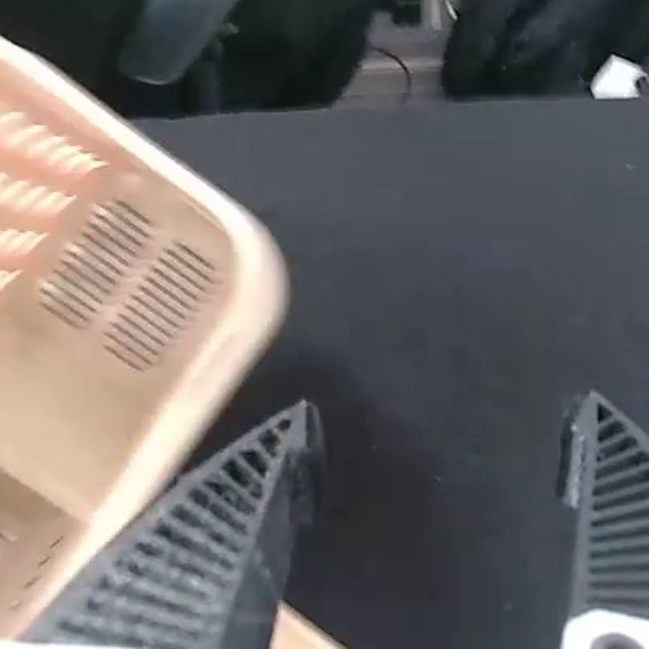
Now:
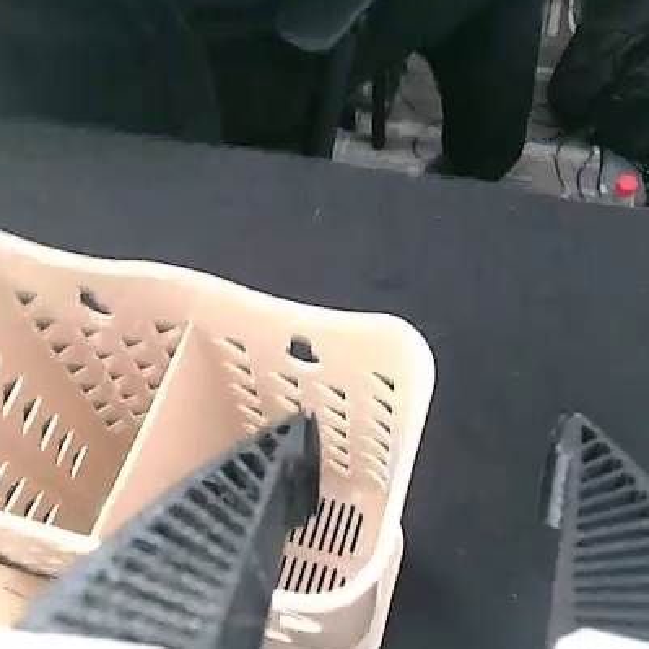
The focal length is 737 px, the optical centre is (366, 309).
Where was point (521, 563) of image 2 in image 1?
[438, 464]
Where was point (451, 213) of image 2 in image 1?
[332, 147]
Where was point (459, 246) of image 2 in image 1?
[344, 175]
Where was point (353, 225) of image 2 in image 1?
[234, 171]
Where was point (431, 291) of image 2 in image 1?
[320, 221]
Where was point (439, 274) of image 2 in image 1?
[326, 203]
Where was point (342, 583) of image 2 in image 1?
hidden
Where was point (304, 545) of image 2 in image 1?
hidden
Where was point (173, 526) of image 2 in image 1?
on the gripper
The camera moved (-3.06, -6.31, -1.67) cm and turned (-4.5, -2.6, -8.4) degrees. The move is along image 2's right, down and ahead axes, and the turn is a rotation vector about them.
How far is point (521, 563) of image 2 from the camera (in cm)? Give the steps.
In image 1: (438, 464)
Lens distortion: small
Corrected for the turn = (438, 464) rotated by (4.5, 2.6, 8.4) degrees = (452, 416)
Disparity in y = 416 - 563 = -147 px
Pixels from centre = 416 - 309 = 107 px
Depth = (focal length × move down - pixels from centre × move ahead) / disparity = (737 × (-6.31) - 107 × (-1.67)) / (-147) = (-4650.47 - (-178.69)) / (-147) = -4471.78 / (-147) = 30.4 cm
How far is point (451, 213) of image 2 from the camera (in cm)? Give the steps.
In image 1: (332, 147)
Lens distortion: small
Corrected for the turn = (332, 147) rotated by (4.5, 2.6, 8.4) degrees = (394, 85)
Disparity in y = 85 - 213 = -128 px
Pixels from centre = 85 - 309 = -224 px
Depth = (focal length × move down - pixels from centre × move ahead) / disparity = (737 × (-6.31) - (-224) × (-1.67)) / (-128) = (-4650.47 - 374.08) / (-128) = -5024.55 / (-128) = 39.3 cm
